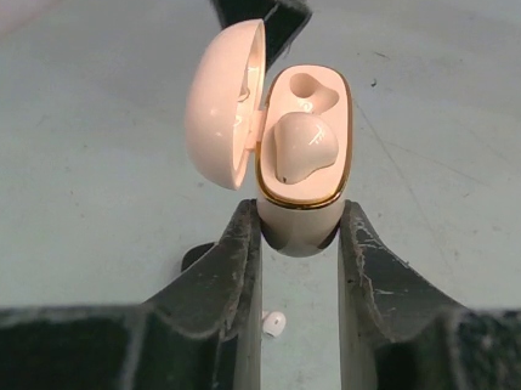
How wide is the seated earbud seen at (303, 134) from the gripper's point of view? Roughly 1.4cm.
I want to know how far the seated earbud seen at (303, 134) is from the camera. Looks like 11.7cm.
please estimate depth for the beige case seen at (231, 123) Roughly 11.0cm from the viewpoint.
